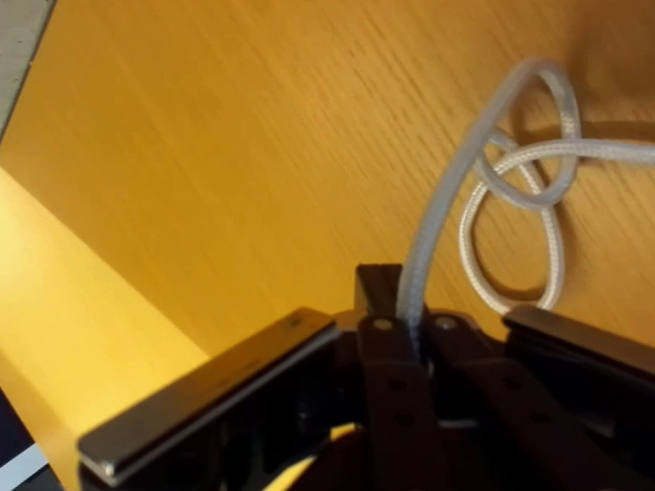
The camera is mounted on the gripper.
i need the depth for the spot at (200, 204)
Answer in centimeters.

The camera is 37.6 centimeters from the spot at (200, 204).

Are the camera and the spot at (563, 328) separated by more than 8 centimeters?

Yes.

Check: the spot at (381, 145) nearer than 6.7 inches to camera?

No.

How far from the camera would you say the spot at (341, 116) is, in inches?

Estimated at 11.0 inches.

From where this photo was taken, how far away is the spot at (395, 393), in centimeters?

9.7 centimeters, roughly.

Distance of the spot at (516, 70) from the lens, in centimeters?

Approximately 21.8 centimeters.

